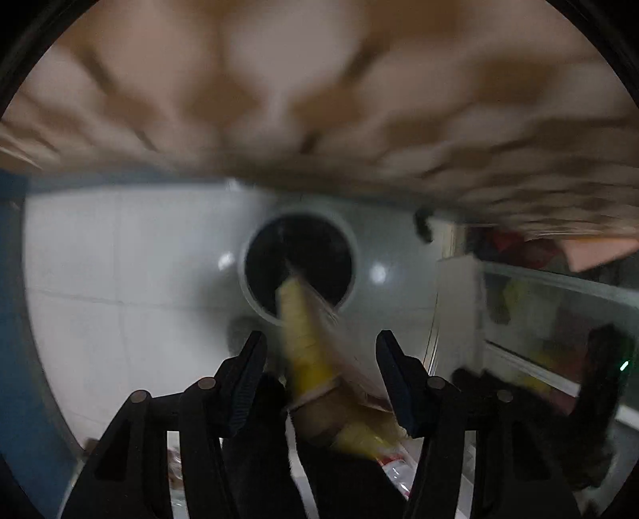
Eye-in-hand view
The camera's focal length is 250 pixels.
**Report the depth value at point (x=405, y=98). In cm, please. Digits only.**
11.2

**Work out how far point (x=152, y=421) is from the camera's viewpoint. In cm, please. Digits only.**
5.7

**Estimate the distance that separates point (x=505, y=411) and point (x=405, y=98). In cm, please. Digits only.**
15.9

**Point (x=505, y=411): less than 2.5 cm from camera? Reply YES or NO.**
NO

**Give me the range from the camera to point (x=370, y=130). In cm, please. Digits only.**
15.8

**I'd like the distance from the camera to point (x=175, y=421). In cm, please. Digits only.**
6.0

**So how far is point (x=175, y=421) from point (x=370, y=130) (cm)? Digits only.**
20.1

